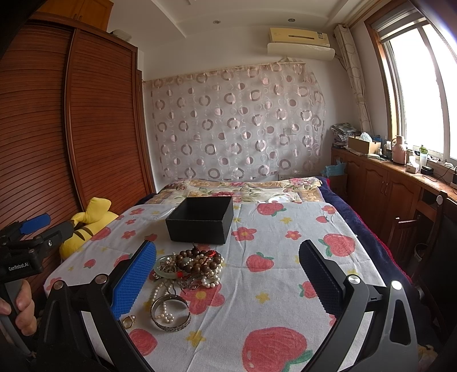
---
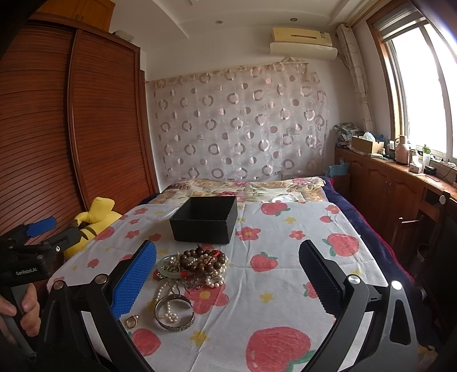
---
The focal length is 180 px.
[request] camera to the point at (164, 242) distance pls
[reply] approximately 377 mm
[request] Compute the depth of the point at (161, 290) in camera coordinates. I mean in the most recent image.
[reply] approximately 241 mm
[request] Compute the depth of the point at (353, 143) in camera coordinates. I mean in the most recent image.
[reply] approximately 1511 mm
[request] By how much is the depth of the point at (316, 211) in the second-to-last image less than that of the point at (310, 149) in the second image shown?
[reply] 1571 mm
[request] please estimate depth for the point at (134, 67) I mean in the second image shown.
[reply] approximately 1063 mm
